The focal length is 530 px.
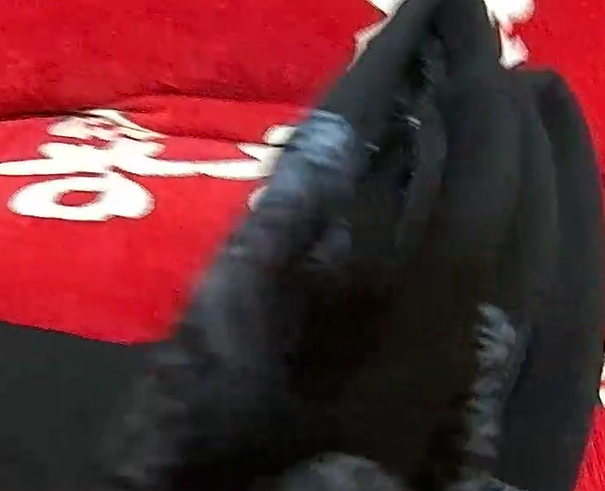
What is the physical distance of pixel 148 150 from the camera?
44.8cm

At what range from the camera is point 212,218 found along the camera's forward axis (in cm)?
37.8

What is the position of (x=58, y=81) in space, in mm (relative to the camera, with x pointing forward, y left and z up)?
(462, 236, 160)

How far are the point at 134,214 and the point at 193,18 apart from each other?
0.192 meters

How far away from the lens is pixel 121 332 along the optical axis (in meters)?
0.291

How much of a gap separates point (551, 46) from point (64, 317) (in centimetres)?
50.6

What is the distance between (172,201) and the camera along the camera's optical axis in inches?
15.42

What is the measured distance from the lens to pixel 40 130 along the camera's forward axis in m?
0.479

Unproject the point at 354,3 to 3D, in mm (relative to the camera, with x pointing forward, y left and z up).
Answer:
(445, -49, 217)

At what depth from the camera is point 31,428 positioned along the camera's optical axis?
0.227 metres

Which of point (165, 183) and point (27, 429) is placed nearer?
point (27, 429)

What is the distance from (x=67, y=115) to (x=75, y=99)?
0.096 feet

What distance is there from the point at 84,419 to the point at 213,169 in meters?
0.247

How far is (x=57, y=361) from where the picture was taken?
25.5 centimetres

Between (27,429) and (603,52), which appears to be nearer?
(27,429)

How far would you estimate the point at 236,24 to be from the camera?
44.4 centimetres

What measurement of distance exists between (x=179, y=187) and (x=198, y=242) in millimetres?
70

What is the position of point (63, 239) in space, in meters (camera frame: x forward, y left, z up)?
(0.349, 0.168, 0.004)

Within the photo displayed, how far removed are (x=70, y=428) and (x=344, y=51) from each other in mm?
388

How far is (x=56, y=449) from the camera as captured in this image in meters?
0.222

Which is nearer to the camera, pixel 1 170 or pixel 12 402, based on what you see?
pixel 12 402
